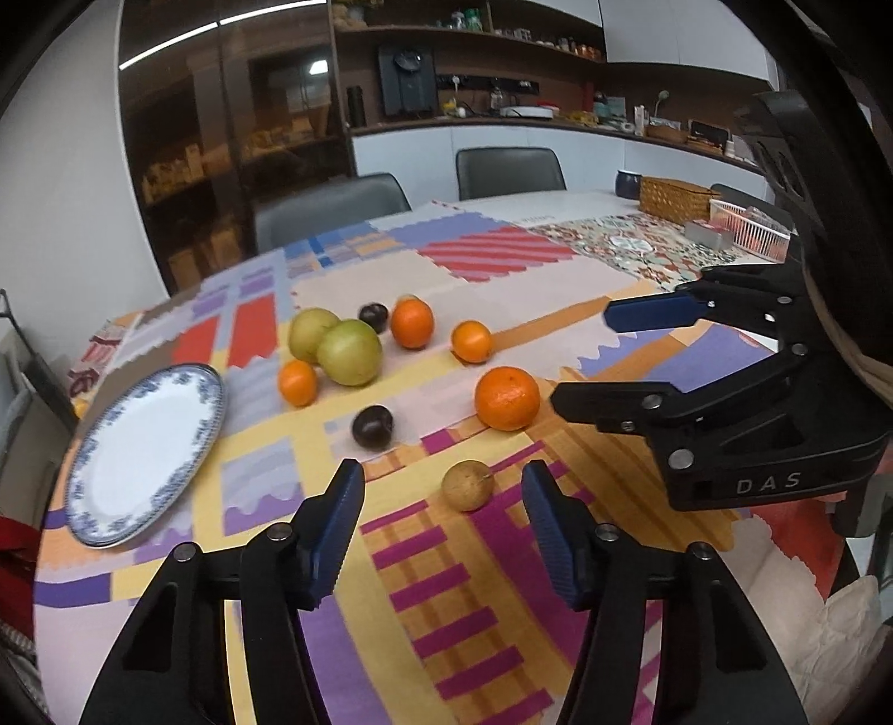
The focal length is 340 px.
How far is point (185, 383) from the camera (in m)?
0.27
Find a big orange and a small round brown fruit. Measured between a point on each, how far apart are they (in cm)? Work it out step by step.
Big orange: at (507, 394), depth ≈ 19.3 cm
Small round brown fruit: at (466, 487), depth ≈ 15.9 cm
Difference in the image plane ≈ 5.0 cm
Depth difference = 19.3 − 15.9 = 3.4 cm
Distance = √(difference in the image plane² + depth difference²) = √(5.0² + 3.4²) = 6.0 cm
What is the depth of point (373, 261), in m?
0.47
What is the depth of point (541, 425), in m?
0.21
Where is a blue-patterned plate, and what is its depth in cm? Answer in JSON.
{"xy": [166, 411], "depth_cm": 24.8}
